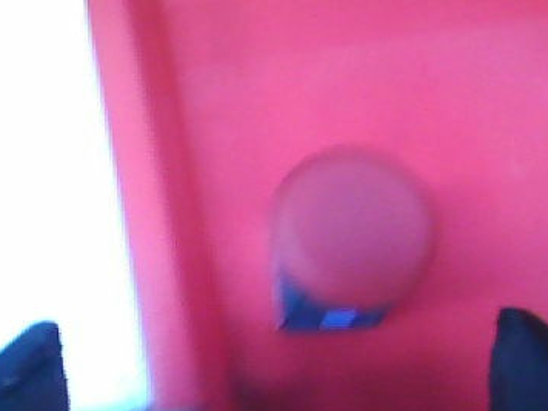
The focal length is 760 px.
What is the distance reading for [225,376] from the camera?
8.87 inches

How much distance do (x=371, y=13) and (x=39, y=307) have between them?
150mm

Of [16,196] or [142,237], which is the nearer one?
[142,237]

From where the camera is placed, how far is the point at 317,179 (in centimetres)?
17.2

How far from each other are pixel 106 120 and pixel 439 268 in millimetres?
115

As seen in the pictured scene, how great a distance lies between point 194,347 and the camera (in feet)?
0.677

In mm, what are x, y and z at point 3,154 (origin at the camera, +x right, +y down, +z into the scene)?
(-88, -17, 248)

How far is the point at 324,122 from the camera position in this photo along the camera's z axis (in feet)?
0.843

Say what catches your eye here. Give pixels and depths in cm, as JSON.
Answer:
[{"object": "red tray", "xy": [134, 123], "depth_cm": 22.0}, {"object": "red button", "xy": [353, 233], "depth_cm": 16.9}]

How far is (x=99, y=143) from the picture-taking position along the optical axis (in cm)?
25.2

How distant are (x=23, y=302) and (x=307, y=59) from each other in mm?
123

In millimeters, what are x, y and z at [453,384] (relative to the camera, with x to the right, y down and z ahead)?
(55, 55, 237)

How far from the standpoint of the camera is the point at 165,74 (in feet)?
0.798

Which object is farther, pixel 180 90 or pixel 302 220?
pixel 180 90

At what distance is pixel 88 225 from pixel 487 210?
0.430ft

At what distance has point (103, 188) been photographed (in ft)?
0.813

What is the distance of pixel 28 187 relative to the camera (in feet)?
0.808

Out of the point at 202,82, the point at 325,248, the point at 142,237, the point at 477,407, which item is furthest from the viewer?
the point at 202,82
